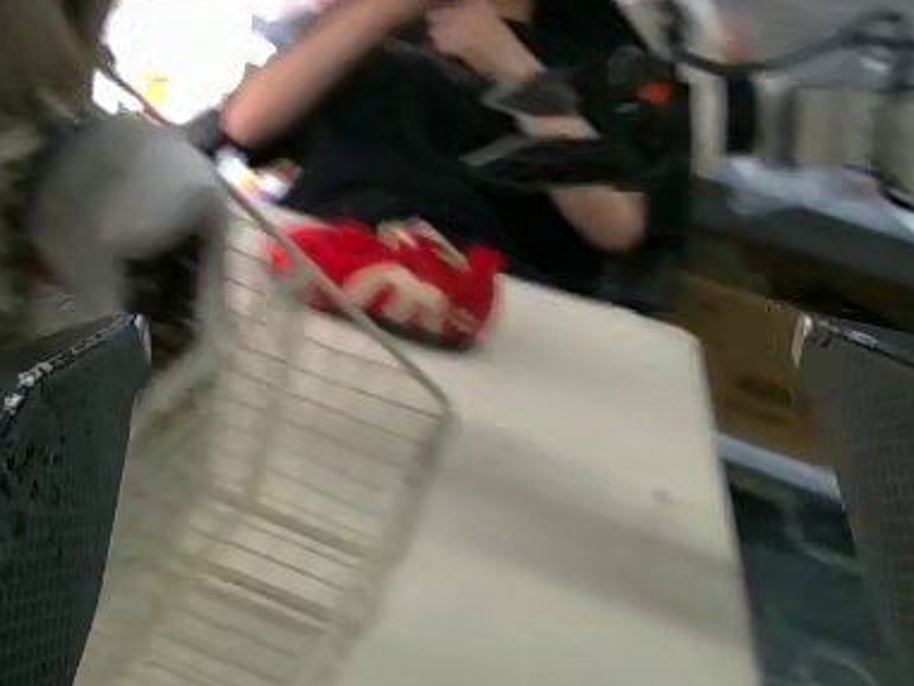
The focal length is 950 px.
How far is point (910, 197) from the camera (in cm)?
42.8
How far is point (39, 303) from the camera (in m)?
0.266
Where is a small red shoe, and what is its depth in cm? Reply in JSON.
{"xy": [425, 291], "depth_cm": 61.7}
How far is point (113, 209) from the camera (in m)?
0.252
